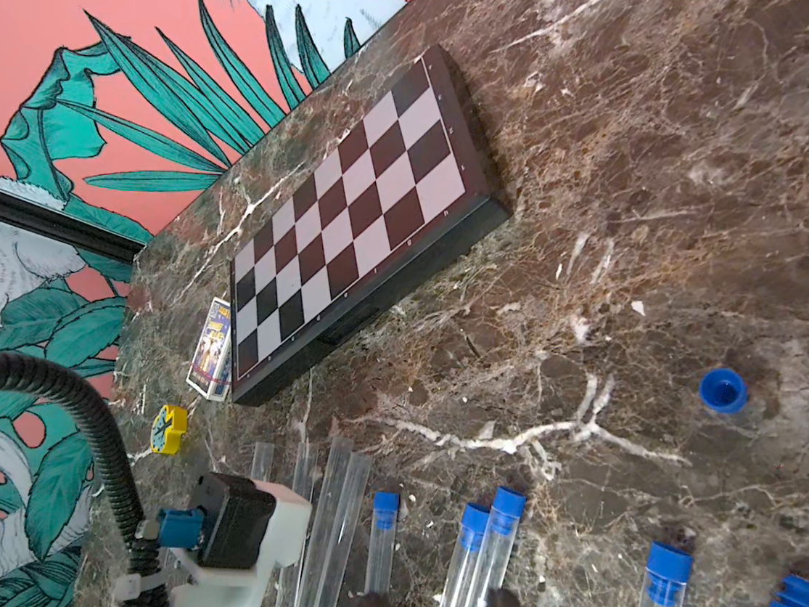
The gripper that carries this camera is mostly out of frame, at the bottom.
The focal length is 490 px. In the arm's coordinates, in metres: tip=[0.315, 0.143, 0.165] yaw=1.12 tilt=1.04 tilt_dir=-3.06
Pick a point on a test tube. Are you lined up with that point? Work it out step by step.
Test tube: pixel (671, 565)
Spot straight below the gripper: (665, 572)
Error right in the picture ~ 0.003 m
Error up in the picture ~ 0.003 m
Picture right, in the arm's axes = (cos(yaw), sin(yaw)) = (cos(1.12), sin(1.12)) = (0.436, 0.900)
Picture up, in the arm's axes = (-sin(yaw), cos(yaw)) = (-0.900, 0.436)
Move = error right * picture right + error up * picture up = 0.003 * (0.436, 0.900) + 0.003 * (-0.900, 0.436) = (-0.001, 0.004) m
Goal = tip + move = (0.315, 0.143) + (-0.001, 0.004) = (0.314, 0.147) m
Length of the move = sqrt((-0.001)**2 + 0.004**2) = 0.004 m
Lined up (within 0.02 m)? 0.004 < 0.02, so yes
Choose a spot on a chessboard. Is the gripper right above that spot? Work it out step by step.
Chessboard: pixel (395, 202)
Spot straight below the gripper: (665, 572)
Error right in the picture ~ -0.135 m
Error up in the picture ~ 0.212 m
Picture right, in the arm's axes = (cos(yaw), sin(yaw)) = (cos(1.12), sin(1.12)) = (0.436, 0.900)
Picture up, in the arm's axes = (-sin(yaw), cos(yaw)) = (-0.900, 0.436)
Move = error right * picture right + error up * picture up = -0.135 * (0.436, 0.900) + 0.212 * (-0.900, 0.436) = (-0.250, -0.029) m
Goal = tip + move = (0.315, 0.143) + (-0.250, -0.029) = (0.065, 0.114) m
Length of the move = sqrt((-0.250)**2 + (-0.029)**2) = 0.252 m
Lined up (within 0.02 m)? 0.252 >= 0.02, so no
